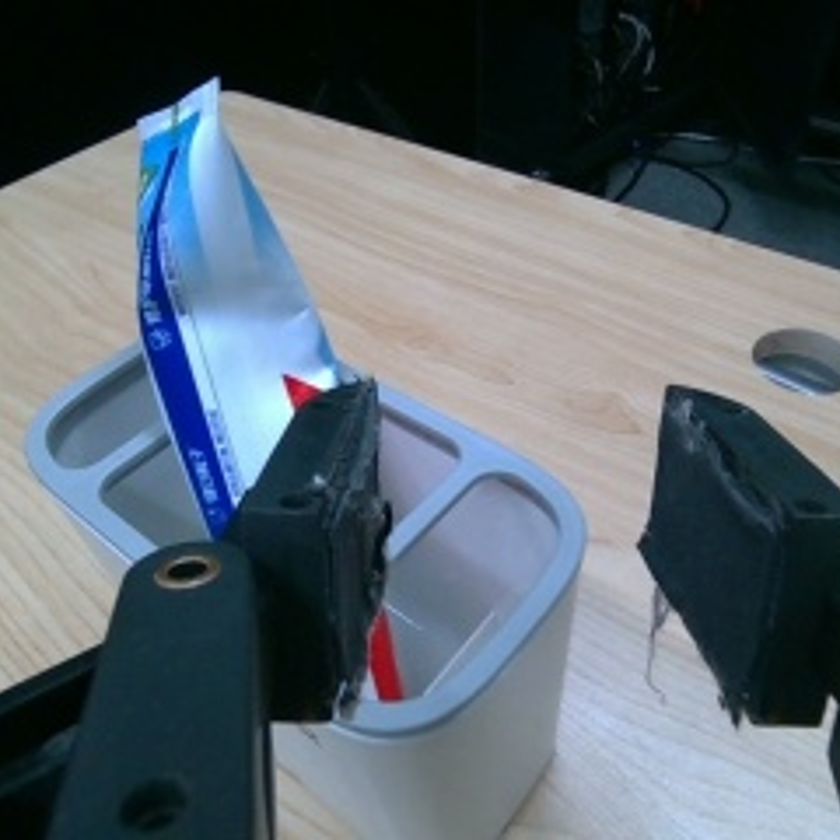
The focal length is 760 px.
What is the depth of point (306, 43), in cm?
137.0
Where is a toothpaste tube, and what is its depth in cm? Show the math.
Pixel: (239, 355)
Edge pixels: (141, 336), (299, 277)
Span in the image = sqrt((299 - 141)^2 + (336 - 277)^2) = 169 px
True span ≈ 4.1 cm
Depth = focal length * true span / span in the image = 760 * 4.1 / 169 = 18.4 cm
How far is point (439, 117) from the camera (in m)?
1.642
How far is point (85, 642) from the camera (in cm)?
28.8
